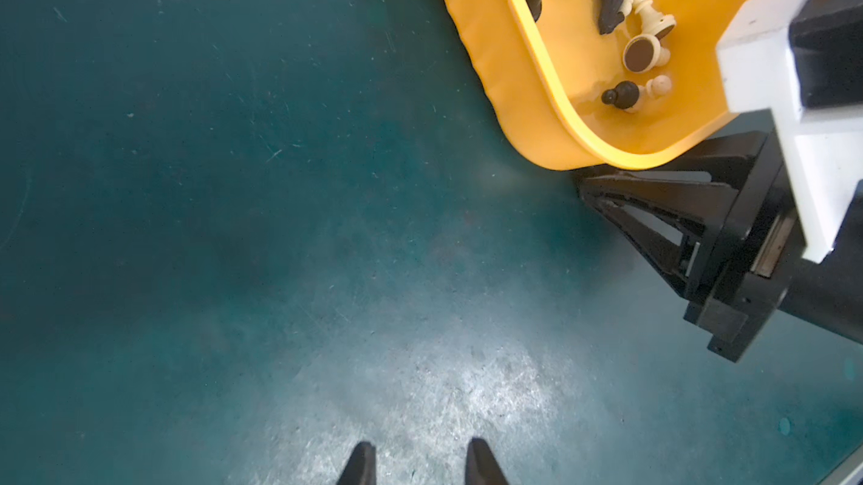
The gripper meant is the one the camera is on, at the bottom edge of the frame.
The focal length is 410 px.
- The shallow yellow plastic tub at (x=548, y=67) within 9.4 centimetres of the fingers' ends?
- no
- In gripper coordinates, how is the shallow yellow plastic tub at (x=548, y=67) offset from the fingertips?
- right by 5.2 centimetres / up by 7.2 centimetres / forward by 11.6 centimetres
